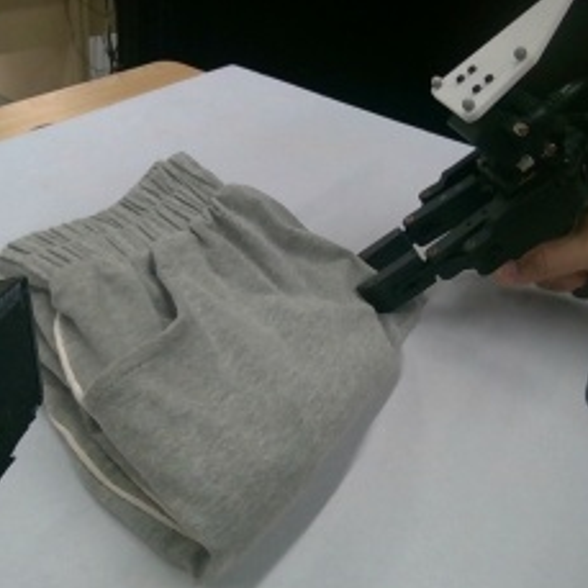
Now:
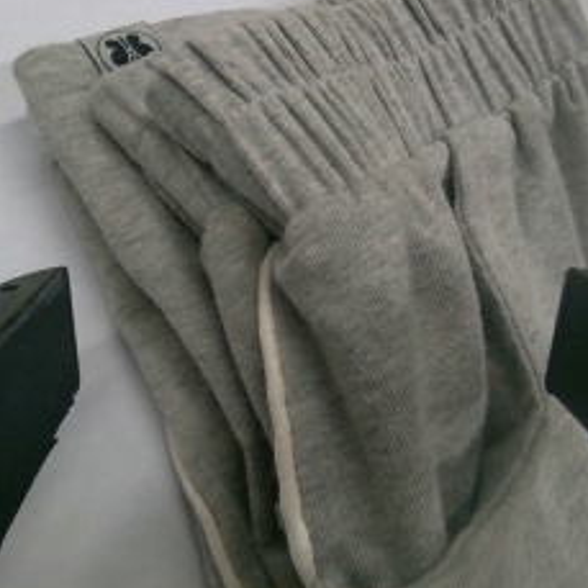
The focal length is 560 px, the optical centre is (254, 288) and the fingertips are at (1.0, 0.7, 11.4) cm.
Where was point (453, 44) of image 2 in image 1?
[151, 212]
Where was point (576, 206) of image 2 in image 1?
[249, 255]
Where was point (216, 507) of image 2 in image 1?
[69, 425]
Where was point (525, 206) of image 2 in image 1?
[214, 263]
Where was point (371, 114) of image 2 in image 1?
[99, 246]
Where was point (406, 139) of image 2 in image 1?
[123, 251]
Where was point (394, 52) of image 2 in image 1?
[120, 225]
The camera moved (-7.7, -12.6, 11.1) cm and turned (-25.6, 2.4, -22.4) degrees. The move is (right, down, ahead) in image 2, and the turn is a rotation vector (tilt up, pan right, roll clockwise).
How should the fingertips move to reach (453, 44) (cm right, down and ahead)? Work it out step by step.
Match in image 1: (151, 212)
Lens distortion: small
Corrected for the turn = (151, 212) rotated by (25.6, -2.4, 22.4) degrees = (204, -125)
Disparity in x = 204 − 453 = -249 px
Pixels from centre = 204 − 254 = -50 px
Depth = (focal length × move right − pixels from centre × move ahead) ÷ disparity = (560 × (-7.7) − (-50) × 11.1) ÷ (-249) = (-4312 − (-555)) ÷ (-249) = -3757 ÷ (-249) = 15.1 cm
Right of the camera = (x − centre x) × depth ÷ focal length = (453 − 254) × 15.1 ÷ 560 = 5.4 cm
Down from the camera = (y − centre y) × depth ÷ focal length = (44 − 288) × 15.1 ÷ 560 = -6.6 cm
From the fingertips = (right, down, depth) − fingertips = (5.4, -6.6, 15.1) − (1.0, 0.7, 11.4) = (4.4, -7.3, 3.7) cm
Would the fingertips close on that exact spot? no
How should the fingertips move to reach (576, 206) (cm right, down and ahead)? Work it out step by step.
Match in image 1: (249, 255)
Lens distortion: small
Corrected for the turn = (249, 255) rotated by (25.6, -2.4, 22.4) degrees = (292, -19)
Disparity in x = 292 − 576 = -284 px
Pixels from centre = 292 − 254 = 38 px
Depth = (focal length × move right − pixels from centre × move ahead) ÷ disparity = (560 × (-7.7) − 38 × 11.1) ÷ (-284) = (-4312 − 421.8) ÷ (-284) = -4733.8 ÷ (-284) = 16.7 cm
Right of the camera = (x − centre x) × depth ÷ focal length = (576 − 254) × 16.7 ÷ 560 = 9.6 cm
Down from the camera = (y − centre y) × depth ÷ focal length = (206 − 288) × 16.7 ÷ 560 = -2.4 cm
From the fingertips = (right, down, depth) − fingertips = (9.6, -2.4, 16.7) − (1.0, 0.7, 11.4) = (8.6, -3.1, 5.3) cm
Would the fingertips close on that exact spot? no
